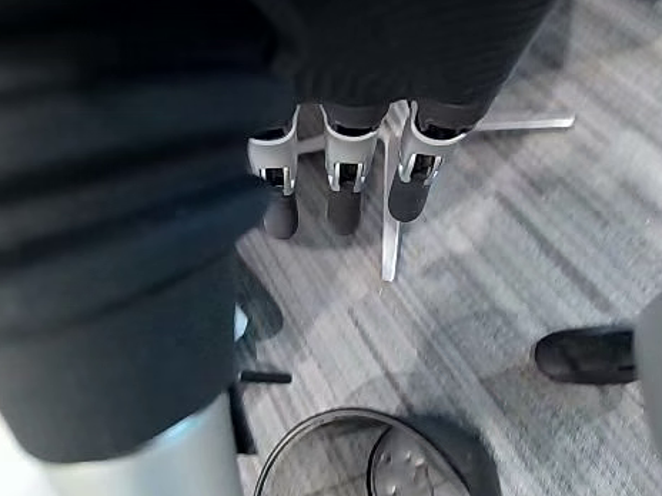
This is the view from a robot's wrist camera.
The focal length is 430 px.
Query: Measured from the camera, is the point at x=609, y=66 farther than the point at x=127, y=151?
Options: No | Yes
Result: Yes
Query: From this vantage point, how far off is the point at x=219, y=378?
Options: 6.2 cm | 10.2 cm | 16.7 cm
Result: 6.2 cm
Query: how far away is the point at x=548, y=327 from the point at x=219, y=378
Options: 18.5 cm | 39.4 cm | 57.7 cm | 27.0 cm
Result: 57.7 cm
